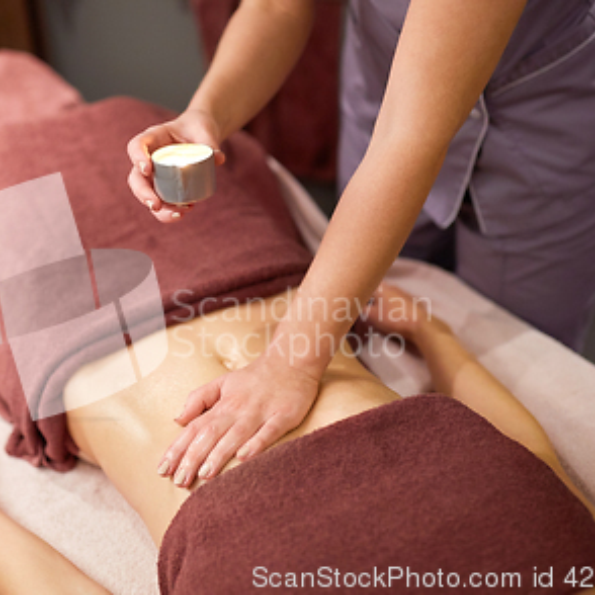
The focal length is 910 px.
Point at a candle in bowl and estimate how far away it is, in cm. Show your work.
Pixel: (185, 173)
Edge pixels: (154, 179), (213, 166)
Apparent size = √((213 − 154)² + (179 − 166)²) = 60 px
Physical size ≈ 6.3 cm
Depth = focal length × physical size ÷ apparent size = 910 × 6.3 ÷ 60 = 95.5 cm
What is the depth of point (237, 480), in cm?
94.4
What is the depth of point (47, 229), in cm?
129.9
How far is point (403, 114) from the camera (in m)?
0.956
